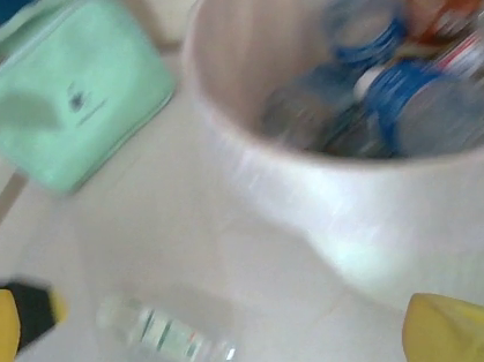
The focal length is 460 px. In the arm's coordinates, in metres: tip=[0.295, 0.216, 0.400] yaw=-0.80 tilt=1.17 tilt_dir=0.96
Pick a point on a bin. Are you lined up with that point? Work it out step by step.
Bin: pixel (462, 226)
Where the gripper would land if lowered vertically: below the picture
Gap right in the picture ~ 0.073 m
Gap up in the picture ~ 0.075 m
Picture right, in the arm's axes = (cos(yaw), sin(yaw)) = (cos(-0.80), sin(-0.80)) = (0.697, -0.717)
Picture up, in the arm's axes = (-sin(yaw), cos(yaw)) = (0.717, 0.697)
Move = gap right * picture right + gap up * picture up = 0.073 * (0.697, -0.717) + 0.075 * (0.717, 0.697) = (0.105, 0.000) m
Goal = tip + move = (0.295, 0.216) + (0.105, 0.000) = (0.400, 0.216) m
Length of the move = sqrt(0.105**2 + 0.000**2) = 0.105 m
Lined up (within 0.02 m)? 0.105 >= 0.02, so no
